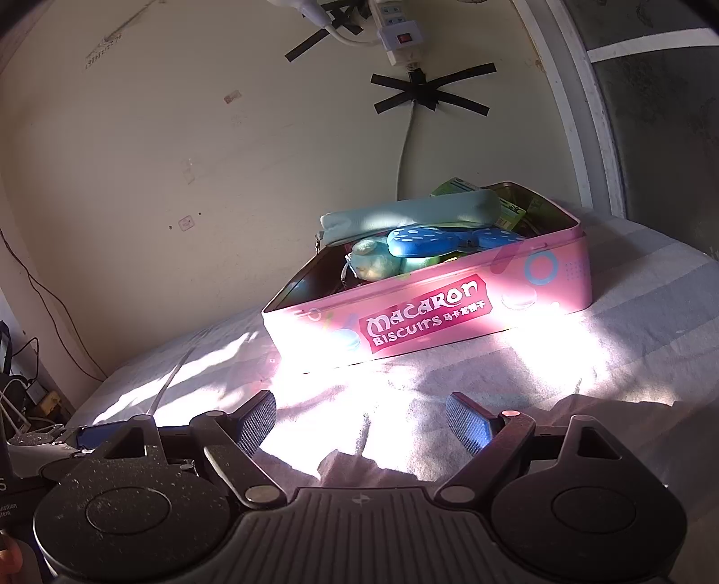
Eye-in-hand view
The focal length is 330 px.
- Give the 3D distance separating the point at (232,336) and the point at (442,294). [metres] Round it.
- 0.39 m.
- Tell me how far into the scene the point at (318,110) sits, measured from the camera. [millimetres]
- 479 mm.
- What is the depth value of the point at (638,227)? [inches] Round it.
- 12 in.
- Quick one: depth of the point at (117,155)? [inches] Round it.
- 19 in.
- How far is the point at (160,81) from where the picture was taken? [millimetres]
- 428 mm.
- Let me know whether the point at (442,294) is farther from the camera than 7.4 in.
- Yes.
